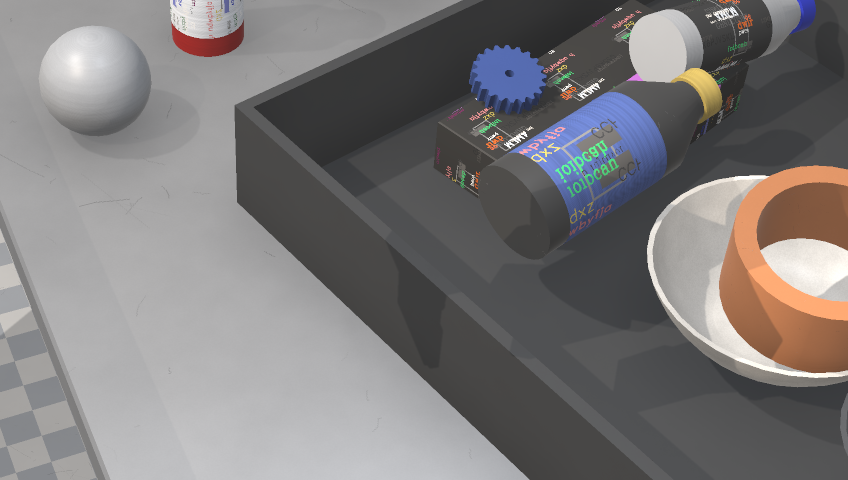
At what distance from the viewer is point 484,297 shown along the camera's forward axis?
87.8cm

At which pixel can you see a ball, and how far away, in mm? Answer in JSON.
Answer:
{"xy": [95, 80], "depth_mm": 912}

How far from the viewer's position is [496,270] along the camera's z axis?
0.894 meters

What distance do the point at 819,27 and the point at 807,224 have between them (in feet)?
0.816

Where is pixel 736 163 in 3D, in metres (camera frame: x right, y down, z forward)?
(0.196, -0.048, 0.974)

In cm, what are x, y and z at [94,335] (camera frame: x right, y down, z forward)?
(-17.9, 5.2, 84.4)

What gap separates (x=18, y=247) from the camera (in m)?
0.888

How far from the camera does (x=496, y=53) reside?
37.23 inches

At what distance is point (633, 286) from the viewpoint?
35.12 inches

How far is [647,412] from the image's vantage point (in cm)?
82.6

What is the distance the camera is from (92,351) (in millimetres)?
836

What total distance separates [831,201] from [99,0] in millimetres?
515

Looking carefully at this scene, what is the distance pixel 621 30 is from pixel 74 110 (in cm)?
34.9

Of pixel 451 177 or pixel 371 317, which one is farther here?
pixel 451 177

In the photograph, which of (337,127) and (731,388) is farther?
(337,127)

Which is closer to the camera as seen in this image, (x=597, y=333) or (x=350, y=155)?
(x=597, y=333)

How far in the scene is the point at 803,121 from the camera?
1.008 metres

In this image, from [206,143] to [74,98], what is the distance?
0.088m
